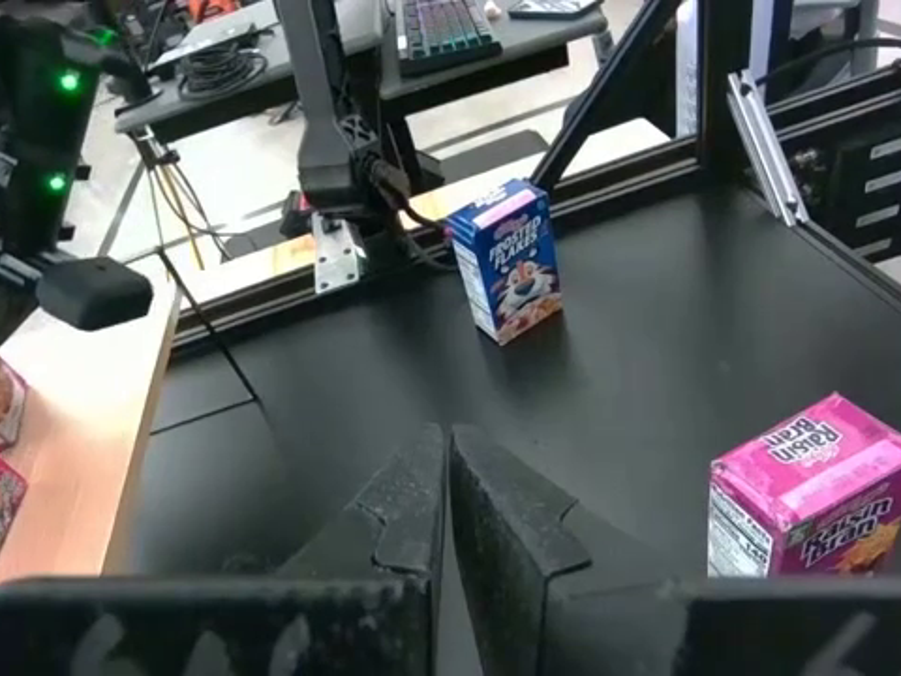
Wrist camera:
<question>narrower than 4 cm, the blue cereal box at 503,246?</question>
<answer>No.</answer>
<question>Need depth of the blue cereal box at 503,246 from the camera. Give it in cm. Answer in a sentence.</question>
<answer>The blue cereal box at 503,246 appears at a camera distance of 48.6 cm.</answer>
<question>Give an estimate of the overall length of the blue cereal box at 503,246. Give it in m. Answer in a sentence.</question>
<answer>The estimate for the length of the blue cereal box at 503,246 is 0.127 m.</answer>
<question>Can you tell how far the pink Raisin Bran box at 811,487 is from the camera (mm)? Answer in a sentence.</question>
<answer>The distance from the camera to the pink Raisin Bran box at 811,487 is 247 mm.</answer>
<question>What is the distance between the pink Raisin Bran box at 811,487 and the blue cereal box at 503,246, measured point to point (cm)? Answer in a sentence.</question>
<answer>Measured in 3D, the distance from the pink Raisin Bran box at 811,487 to the blue cereal box at 503,246 is 28.7 cm.</answer>
